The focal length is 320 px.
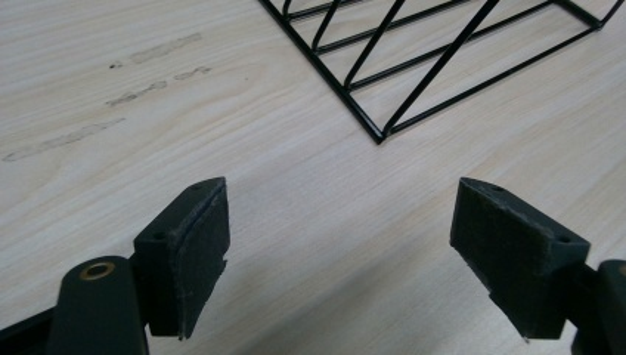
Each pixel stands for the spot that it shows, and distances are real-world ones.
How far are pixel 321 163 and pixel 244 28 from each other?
0.328ft

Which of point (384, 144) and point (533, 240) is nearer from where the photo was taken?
point (533, 240)

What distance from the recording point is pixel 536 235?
6.9 cm

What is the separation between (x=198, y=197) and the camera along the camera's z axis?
80mm

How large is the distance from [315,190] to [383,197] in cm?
3.1

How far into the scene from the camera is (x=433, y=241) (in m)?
0.14

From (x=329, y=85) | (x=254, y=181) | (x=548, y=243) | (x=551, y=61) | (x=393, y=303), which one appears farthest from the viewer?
(x=551, y=61)

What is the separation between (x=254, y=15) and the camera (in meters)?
0.20

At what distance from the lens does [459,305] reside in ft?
0.41

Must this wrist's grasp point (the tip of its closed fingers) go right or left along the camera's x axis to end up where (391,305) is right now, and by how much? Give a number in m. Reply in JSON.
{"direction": "right", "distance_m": 0.021}

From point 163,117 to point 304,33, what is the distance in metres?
0.10

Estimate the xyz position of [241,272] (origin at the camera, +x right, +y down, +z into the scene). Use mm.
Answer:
(-28, 37, 124)

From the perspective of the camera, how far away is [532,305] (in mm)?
71

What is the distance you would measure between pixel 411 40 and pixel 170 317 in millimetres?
194

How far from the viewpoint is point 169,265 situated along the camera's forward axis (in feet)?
0.21

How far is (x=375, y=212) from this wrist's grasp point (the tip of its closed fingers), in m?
0.03

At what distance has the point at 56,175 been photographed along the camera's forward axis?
13.7cm

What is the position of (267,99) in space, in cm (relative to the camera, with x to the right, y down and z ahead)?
(-2.3, -4.0, 16.5)

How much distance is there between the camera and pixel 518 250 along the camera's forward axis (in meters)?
0.07

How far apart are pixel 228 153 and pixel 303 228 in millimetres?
50

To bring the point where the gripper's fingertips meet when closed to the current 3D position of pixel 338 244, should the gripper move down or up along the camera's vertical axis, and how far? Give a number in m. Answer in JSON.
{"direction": "down", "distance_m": 0.020}

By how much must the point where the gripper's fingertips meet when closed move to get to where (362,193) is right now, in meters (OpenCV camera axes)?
(0.013, -0.001, 0.031)

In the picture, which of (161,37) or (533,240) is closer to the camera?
(533,240)

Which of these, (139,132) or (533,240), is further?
(139,132)

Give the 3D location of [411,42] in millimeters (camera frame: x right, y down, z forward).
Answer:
(60, -83, 195)

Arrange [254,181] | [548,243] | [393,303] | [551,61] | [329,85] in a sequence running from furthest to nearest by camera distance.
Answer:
[551,61]
[329,85]
[254,181]
[393,303]
[548,243]

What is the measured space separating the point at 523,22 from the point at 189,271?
0.25 meters
